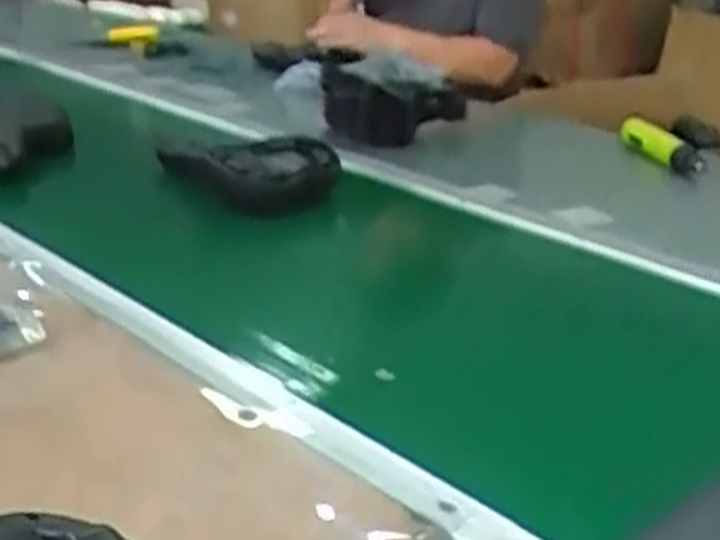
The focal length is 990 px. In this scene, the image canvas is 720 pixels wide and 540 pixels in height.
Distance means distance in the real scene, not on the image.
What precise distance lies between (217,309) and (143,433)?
944 millimetres

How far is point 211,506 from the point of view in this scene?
610mm

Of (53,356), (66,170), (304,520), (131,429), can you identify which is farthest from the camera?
(66,170)

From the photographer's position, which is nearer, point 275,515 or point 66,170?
point 275,515

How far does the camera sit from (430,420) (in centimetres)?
144.6

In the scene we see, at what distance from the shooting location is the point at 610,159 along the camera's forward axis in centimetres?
154.9

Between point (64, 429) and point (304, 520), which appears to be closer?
point (304, 520)

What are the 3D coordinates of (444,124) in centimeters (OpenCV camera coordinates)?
(14.8, -25.6, 173.0)

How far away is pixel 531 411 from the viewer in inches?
55.04

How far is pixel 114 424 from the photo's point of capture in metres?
0.72

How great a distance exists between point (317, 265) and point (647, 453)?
525 mm

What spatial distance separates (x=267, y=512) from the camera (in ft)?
1.95

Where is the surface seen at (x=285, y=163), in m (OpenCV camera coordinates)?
(-0.094, -0.135, 1.245)

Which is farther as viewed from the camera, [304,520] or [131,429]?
[131,429]

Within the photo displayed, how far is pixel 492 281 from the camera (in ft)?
4.28

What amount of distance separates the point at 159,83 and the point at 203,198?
546mm

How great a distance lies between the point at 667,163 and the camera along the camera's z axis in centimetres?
150.7

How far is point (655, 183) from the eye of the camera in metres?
1.52

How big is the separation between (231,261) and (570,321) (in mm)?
531

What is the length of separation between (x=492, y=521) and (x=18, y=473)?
324 millimetres

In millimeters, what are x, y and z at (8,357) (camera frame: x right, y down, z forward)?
(-288, 72, 809)

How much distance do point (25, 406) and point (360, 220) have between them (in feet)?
2.18

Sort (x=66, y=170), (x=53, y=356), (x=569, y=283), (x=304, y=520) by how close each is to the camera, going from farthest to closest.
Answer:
(x=66, y=170), (x=569, y=283), (x=53, y=356), (x=304, y=520)
